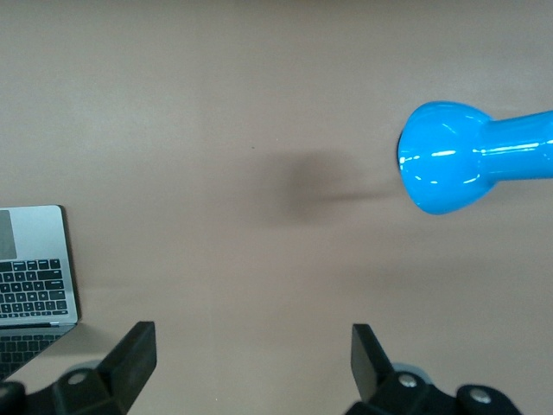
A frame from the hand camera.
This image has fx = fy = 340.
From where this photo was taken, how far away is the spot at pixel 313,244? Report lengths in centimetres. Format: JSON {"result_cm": 57.9}
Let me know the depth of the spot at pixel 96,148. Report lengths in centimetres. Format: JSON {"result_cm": 54.8}
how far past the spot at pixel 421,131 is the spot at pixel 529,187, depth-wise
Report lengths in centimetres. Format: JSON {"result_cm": 24.5}
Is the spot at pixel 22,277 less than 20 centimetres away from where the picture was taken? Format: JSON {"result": false}
